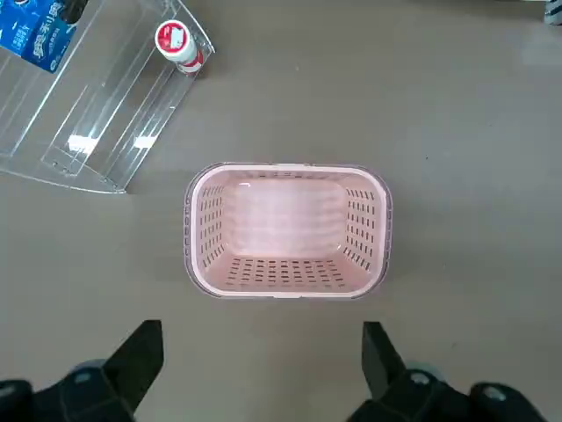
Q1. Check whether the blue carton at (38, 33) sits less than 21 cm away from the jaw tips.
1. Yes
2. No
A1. 2. No

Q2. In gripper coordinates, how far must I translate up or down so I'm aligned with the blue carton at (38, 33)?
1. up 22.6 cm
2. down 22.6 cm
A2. 1. up 22.6 cm

